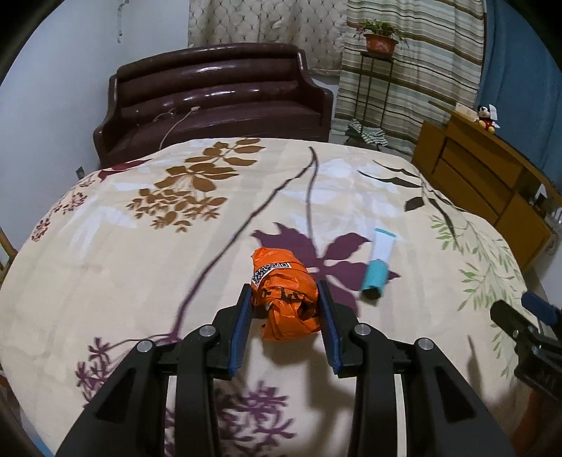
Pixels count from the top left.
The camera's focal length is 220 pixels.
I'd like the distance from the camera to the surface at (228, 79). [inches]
60.2
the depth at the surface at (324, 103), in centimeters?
147.7
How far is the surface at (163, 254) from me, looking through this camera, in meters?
0.174
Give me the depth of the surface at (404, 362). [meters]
0.060
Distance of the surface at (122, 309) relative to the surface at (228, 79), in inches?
81.6
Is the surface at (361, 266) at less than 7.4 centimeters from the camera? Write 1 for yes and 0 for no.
0
